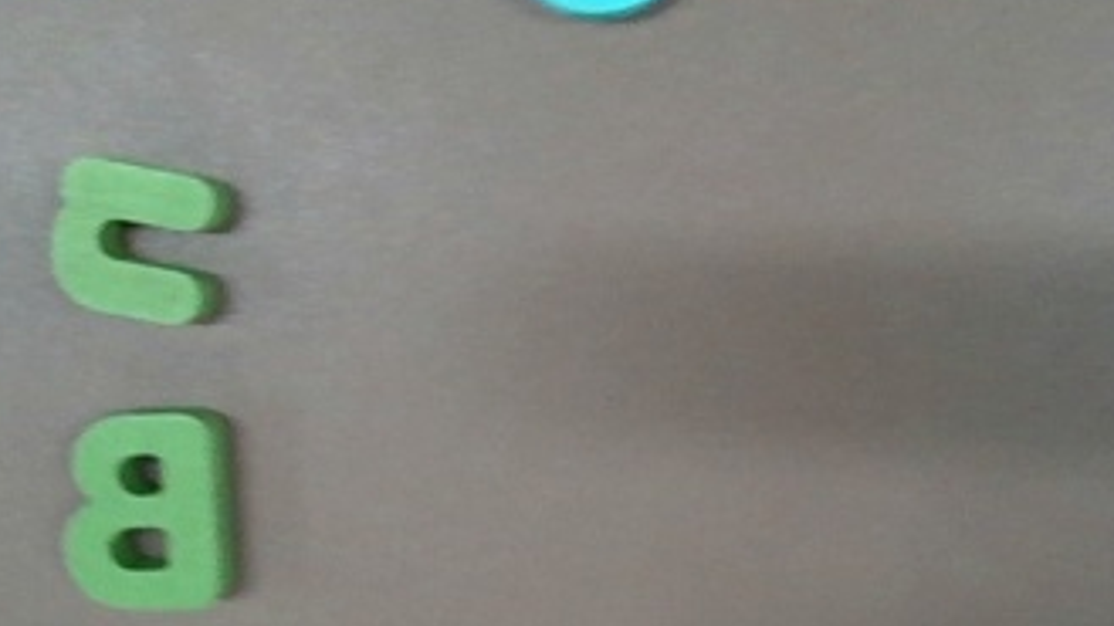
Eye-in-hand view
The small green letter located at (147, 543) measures 2.4 centimeters across.
